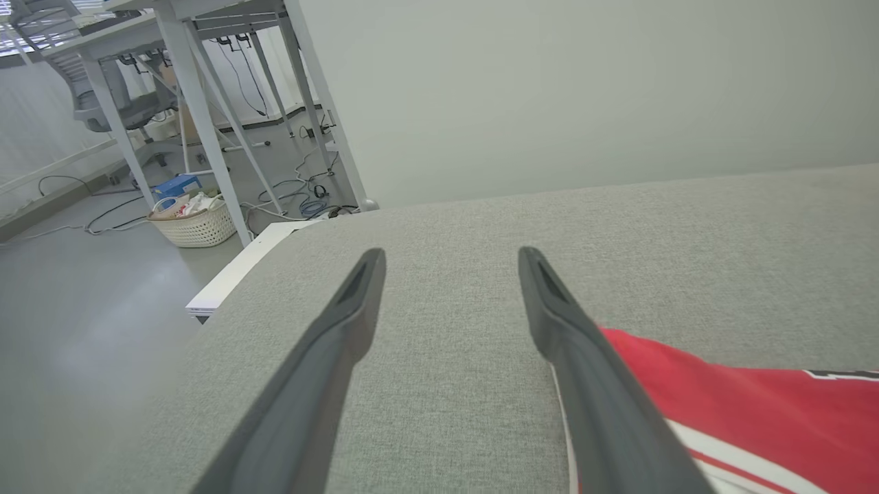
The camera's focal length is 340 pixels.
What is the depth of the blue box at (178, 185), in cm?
145.3
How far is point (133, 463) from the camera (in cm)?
24.4
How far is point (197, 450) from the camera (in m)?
0.242
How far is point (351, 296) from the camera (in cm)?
8.6
